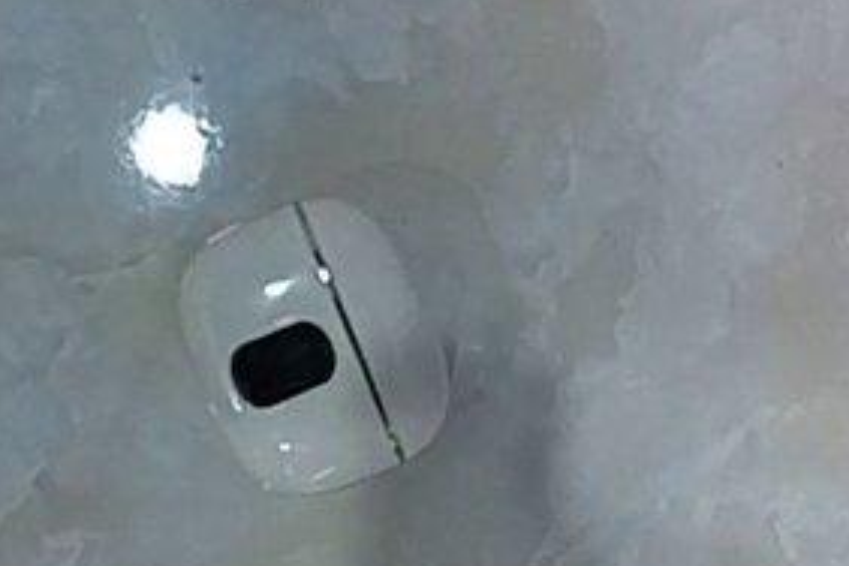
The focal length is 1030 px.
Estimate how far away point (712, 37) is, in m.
0.211
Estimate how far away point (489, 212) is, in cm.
20.9
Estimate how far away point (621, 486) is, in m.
0.205
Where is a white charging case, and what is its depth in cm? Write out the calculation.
Location: (314, 344)
Endpoints: (253, 224), (373, 473)
Size in the image = √((373 − 253)² + (473 − 224)²) = 276 px
True size ≈ 5.2 cm
Distance from the camera = focal length × true size / size in the image = 1030 × 5.2 / 276 = 19.4 cm
